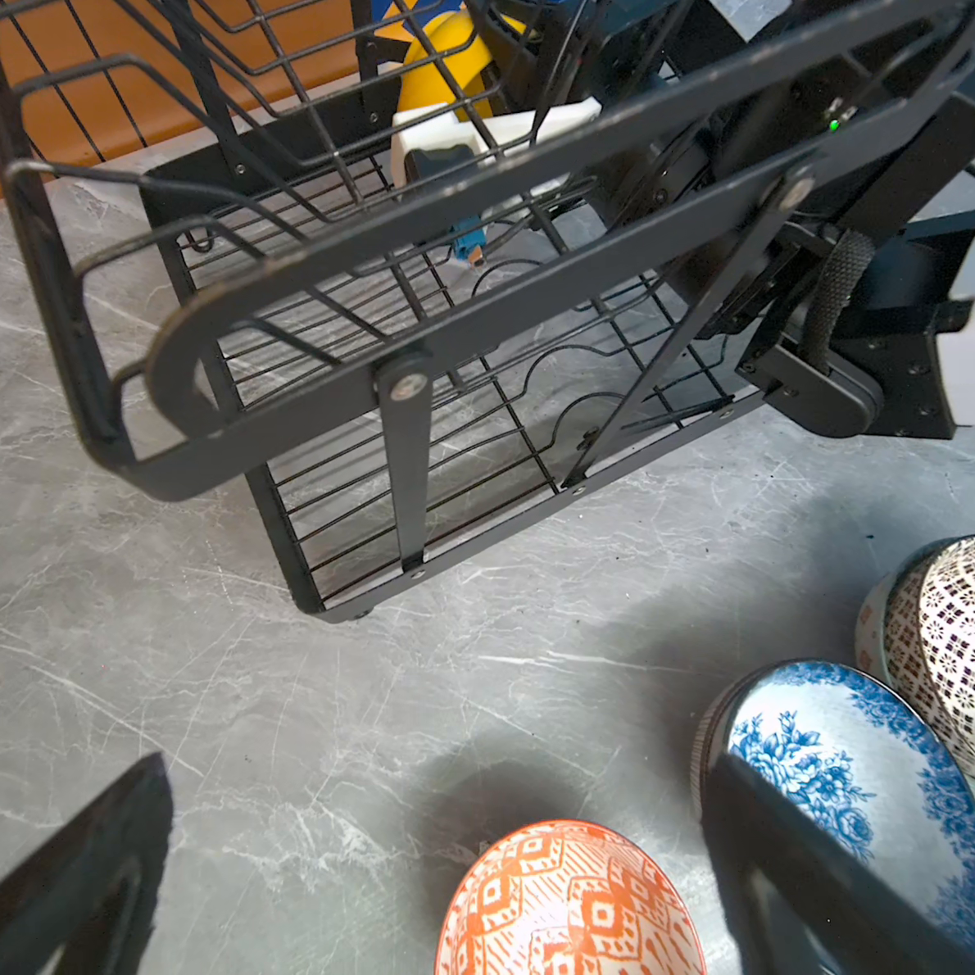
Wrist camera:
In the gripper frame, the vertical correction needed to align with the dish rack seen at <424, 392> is 46 millimetres up.
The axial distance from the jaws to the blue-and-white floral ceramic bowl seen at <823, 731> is 133 millimetres.
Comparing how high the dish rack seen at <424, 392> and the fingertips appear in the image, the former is higher.
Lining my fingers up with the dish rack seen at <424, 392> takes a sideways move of 3 millimetres left.
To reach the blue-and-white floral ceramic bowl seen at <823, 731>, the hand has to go right.
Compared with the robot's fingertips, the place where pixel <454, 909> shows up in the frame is lower.
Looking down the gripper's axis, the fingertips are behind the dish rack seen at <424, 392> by 61 millimetres.
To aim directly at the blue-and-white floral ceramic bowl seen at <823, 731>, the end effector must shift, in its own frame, down.
